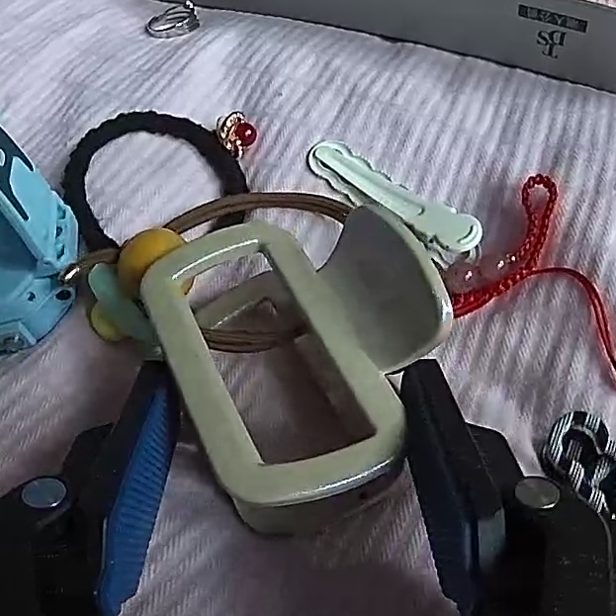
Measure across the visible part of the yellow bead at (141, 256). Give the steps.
True size ≈ 1.6 cm
Edges: (118, 282), (167, 229)
Apparent size = √((167 - 118)² + (282 - 229)²) = 72 px
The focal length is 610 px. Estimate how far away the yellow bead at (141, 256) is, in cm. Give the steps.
Distance = focal length × true size / apparent size = 610 × 1.6 / 72 = 13.6 cm
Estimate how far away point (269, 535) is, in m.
0.101
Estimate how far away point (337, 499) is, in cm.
9.8
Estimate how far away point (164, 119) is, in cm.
18.5
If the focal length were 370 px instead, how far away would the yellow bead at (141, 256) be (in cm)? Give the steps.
Distance = focal length × true size / apparent size = 370 × 1.6 / 72 = 8.2 cm
